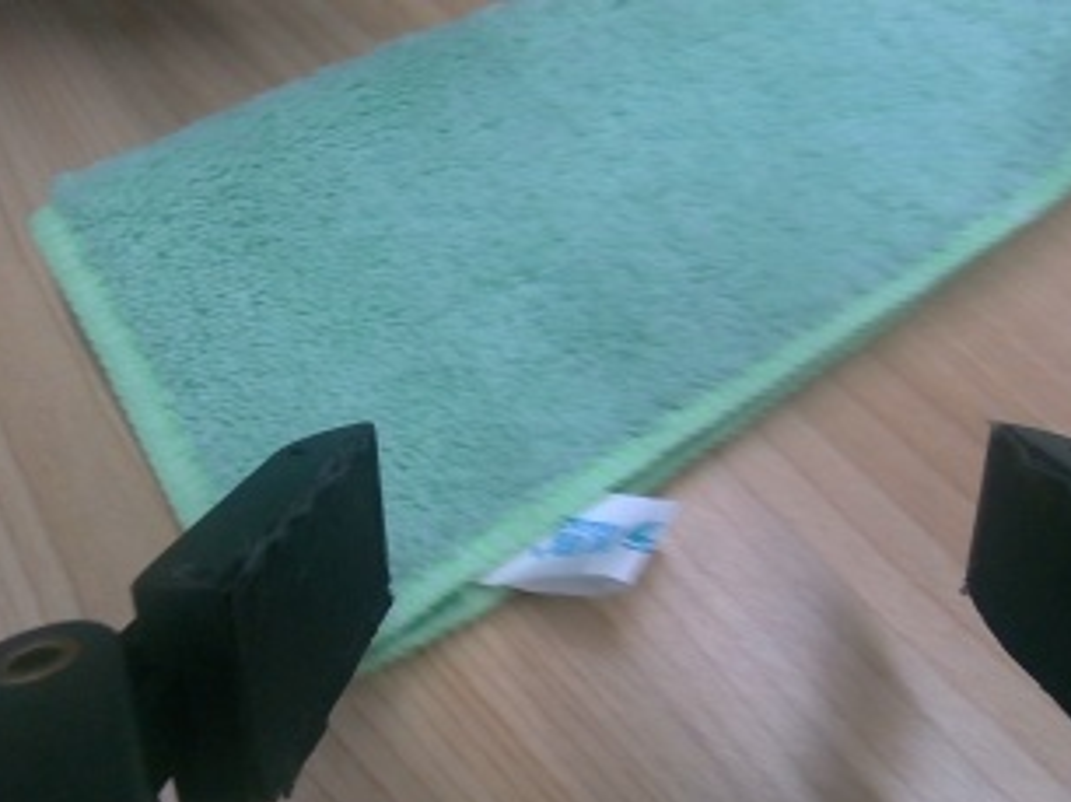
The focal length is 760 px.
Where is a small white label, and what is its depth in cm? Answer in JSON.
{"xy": [589, 562], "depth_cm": 12.6}
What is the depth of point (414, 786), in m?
0.114
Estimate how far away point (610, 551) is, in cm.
12.6
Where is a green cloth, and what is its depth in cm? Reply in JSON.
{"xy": [526, 243], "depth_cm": 16.7}
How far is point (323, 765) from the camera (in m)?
0.116
